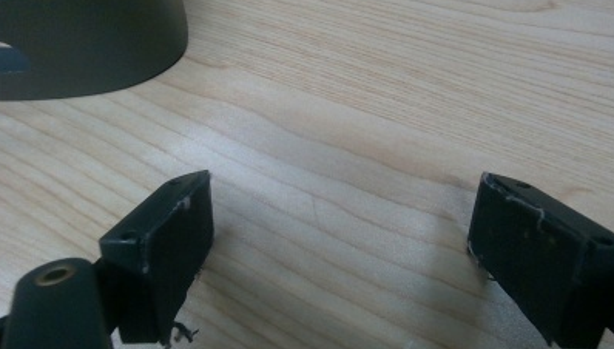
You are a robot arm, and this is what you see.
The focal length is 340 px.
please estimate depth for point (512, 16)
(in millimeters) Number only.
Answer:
192
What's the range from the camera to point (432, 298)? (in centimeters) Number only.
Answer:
12.7
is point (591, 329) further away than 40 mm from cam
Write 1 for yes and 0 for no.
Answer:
1
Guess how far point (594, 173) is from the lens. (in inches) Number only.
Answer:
5.8
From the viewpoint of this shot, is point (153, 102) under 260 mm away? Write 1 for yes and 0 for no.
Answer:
1
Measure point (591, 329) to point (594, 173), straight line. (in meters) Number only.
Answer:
0.106
